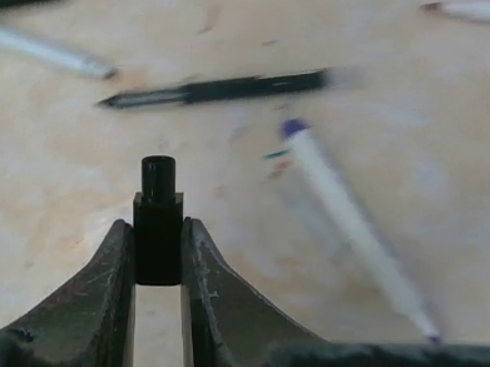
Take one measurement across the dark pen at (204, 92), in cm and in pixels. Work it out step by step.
Physical size ≈ 11.9 cm
Opposite edges: (98, 103), (355, 77)
Size in the image = √((355 - 98)² + (103 - 77)²) = 258 px
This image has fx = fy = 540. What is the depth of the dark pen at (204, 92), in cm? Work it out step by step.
Distance from the camera = focal length × physical size / size in the image = 540 × 11.9 / 258 = 24.9 cm
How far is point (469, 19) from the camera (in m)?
0.24
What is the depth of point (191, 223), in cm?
14.1
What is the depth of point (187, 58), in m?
0.26
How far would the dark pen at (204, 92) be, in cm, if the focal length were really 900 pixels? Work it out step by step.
Distance from the camera = focal length × physical size / size in the image = 900 × 11.9 / 258 = 41.5 cm
